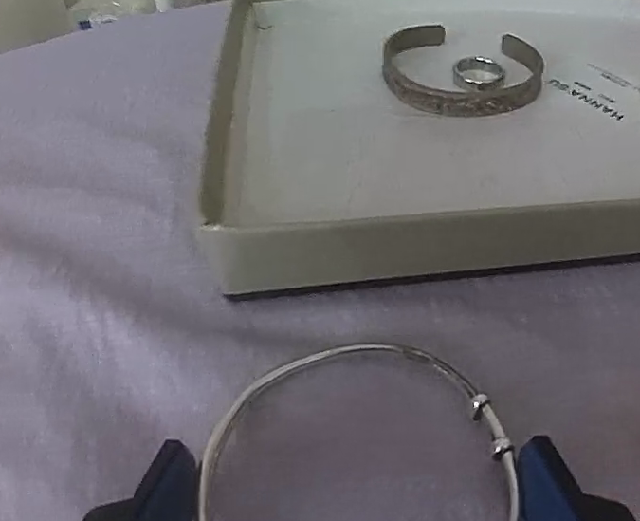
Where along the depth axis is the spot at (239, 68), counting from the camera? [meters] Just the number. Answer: 0.231
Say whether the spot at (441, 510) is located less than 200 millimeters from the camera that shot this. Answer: yes
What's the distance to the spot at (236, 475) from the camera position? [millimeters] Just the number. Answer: 124
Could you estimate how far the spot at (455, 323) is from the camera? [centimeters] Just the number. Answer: 14.7
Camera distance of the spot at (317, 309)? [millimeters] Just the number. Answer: 154
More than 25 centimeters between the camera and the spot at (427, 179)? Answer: no
